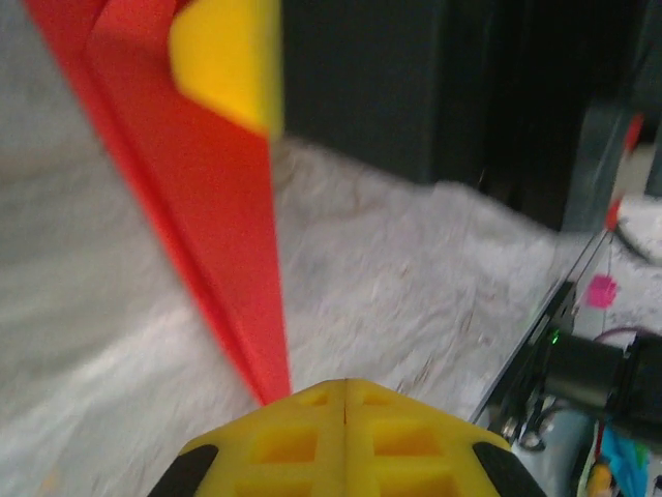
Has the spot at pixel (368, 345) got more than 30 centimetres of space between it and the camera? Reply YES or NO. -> NO
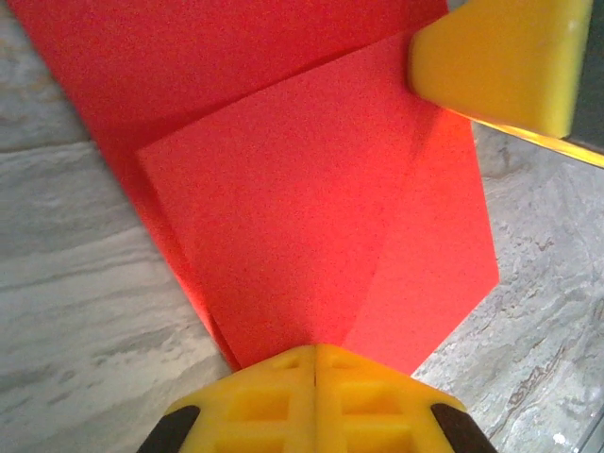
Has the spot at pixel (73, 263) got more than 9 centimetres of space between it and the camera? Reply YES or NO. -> NO
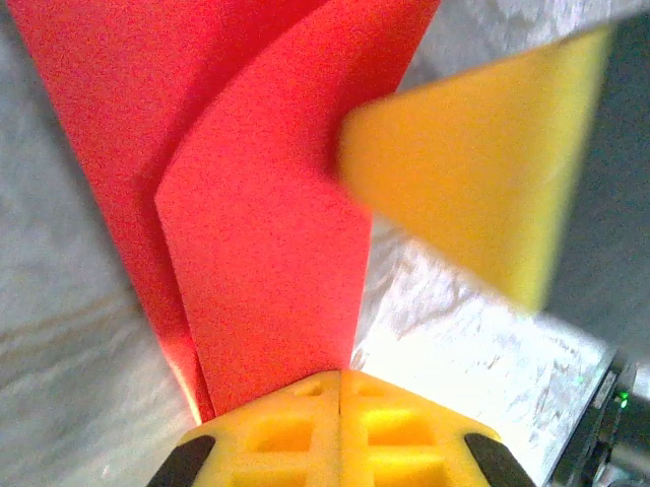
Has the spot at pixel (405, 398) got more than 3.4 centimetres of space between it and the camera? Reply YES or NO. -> YES
